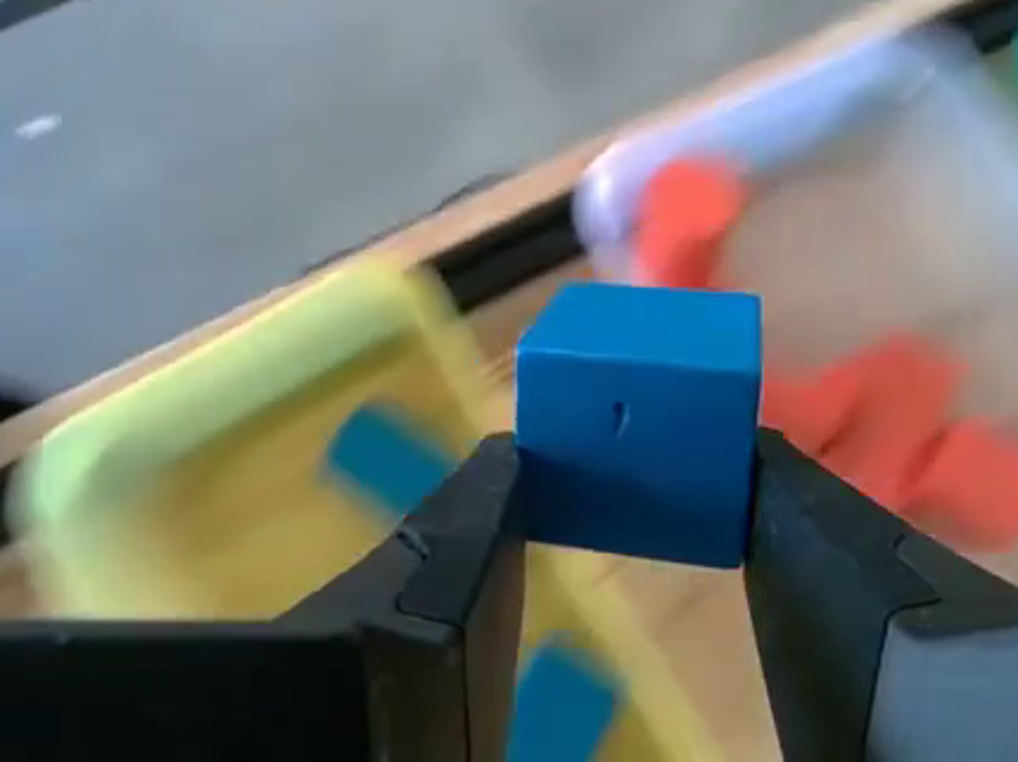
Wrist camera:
**Do you know how wide the blue cube is? Roughly is fine. Reply in plain English.**
Approximately 1 in.

**Depth of the blue cube from the viewer? Roughly is fine. Reply in plain English.**
It's roughly 4 in from the lens.

